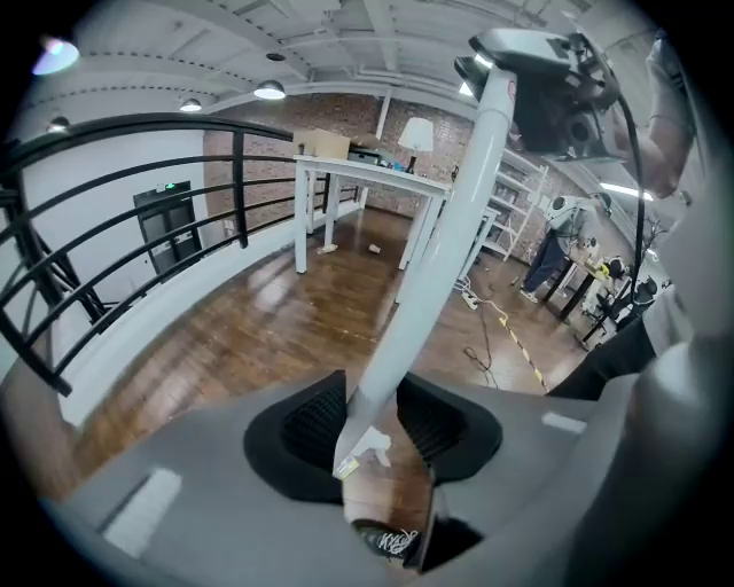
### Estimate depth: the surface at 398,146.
About 282.6 cm.

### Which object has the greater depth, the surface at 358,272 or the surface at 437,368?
The surface at 358,272.

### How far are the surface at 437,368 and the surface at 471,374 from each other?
About 21.9 cm.

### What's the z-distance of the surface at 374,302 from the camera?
About 113.1 cm.

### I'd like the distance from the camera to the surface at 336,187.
About 128.8 cm.

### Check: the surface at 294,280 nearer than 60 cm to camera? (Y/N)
N.

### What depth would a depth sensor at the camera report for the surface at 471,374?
About 80.6 cm.

